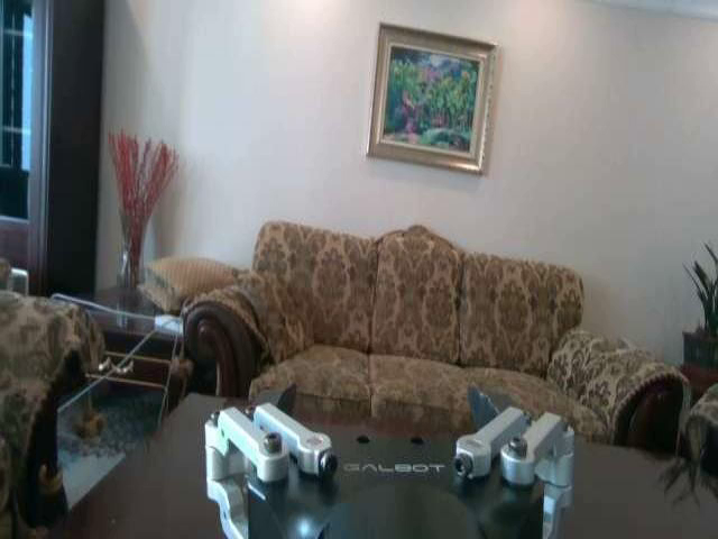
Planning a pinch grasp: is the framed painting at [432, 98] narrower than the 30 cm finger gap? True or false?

false

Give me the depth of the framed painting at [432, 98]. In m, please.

2.38

